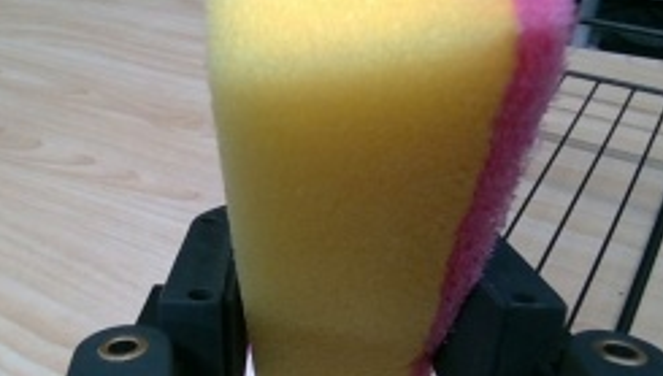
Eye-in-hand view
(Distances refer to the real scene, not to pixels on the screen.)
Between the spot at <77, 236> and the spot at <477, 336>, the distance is 29 cm.
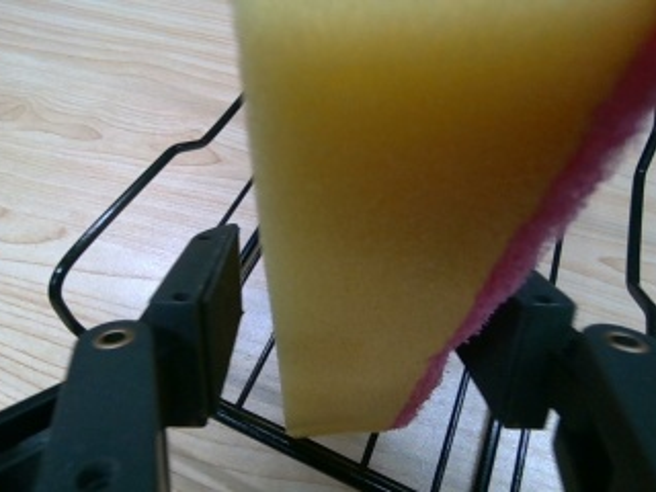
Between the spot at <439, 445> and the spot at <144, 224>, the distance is 15 cm.
